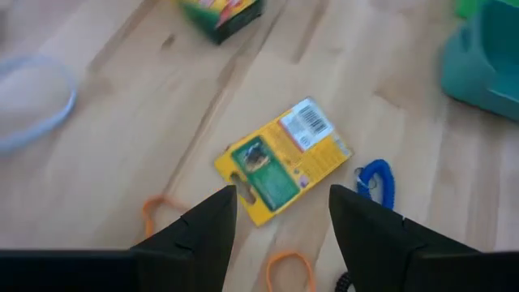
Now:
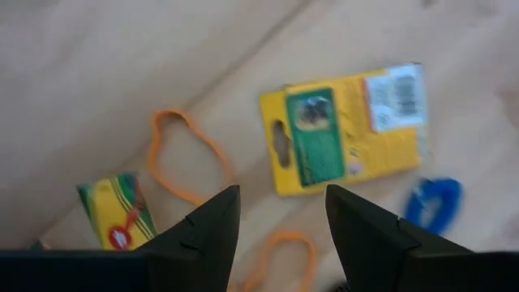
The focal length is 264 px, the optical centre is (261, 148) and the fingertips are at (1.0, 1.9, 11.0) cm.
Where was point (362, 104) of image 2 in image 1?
[286, 136]
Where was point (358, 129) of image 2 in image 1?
[291, 154]
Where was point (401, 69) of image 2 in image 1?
[299, 104]
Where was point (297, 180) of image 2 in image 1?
[266, 208]
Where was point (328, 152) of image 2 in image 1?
[278, 178]
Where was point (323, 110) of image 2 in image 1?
[260, 151]
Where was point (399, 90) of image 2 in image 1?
[305, 117]
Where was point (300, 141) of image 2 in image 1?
[255, 179]
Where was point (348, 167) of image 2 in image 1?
[298, 183]
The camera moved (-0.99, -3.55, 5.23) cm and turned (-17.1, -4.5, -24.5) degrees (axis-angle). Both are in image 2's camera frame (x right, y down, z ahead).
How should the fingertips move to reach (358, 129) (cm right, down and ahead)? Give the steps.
Match in image 1: (291, 154)
Lens distortion: small
Without the rotation = (291, 154) rotated by (17.1, 4.5, 24.5) degrees = (325, 93)
Disparity in y = 93 - 129 = -36 px
Pixels from centre = 93 - 148 = -55 px
Depth = (focal length * move down - pixels from centre * move ahead) / disparity = (264 * (-3.55) - (-55) * 5.23) / (-36) = (-937.2 - (-287.65)) / (-36) = -649.55 / (-36) = 18.0 cm
Right of the camera = (x - centre x) * depth / focal length = (358 - 261) * 18.0 / 264 = 6.6 cm
Down from the camera = (y - centre y) * depth / focal length = (129 - 148) * 18.0 / 264 = -1.3 cm
From the fingertips = (right, down, depth) - fingertips = (6.6, -1.3, 18.0) - (1.0, 1.9, 11.0) = (5.6, -3.2, 7.0) cm
Is that point where the fingertips would close? no
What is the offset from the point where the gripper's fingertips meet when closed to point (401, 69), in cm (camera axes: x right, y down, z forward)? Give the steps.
Match in image 1: (299, 104)
Lens distortion: small
Without the rotation = (299, 104) rotated by (17.1, 4.5, 24.5) degrees = (359, 45)
Disparity in x = 359 - 401 = -42 px
Pixels from centre = 359 - 261 = 98 px
Depth = (focal length * move right - pixels from centre * move ahead) / disparity = (264 * (-0.99) - 98 * 5.23) / (-42) = (-261.36 - 512.54) / (-42) = -773.9 / (-42) = 18.4 cm
Right of the camera = (x - centre x) * depth / focal length = (401 - 261) * 18.4 / 264 = 9.8 cm
Down from the camera = (y - centre y) * depth / focal length = (69 - 148) * 18.4 / 264 = -5.5 cm
From the fingertips = (right, down, depth) - fingertips = (9.8, -5.5, 18.4) - (1.0, 1.9, 11.0) = (8.8, -7.4, 7.4) cm
Is that point where the fingertips would close? no
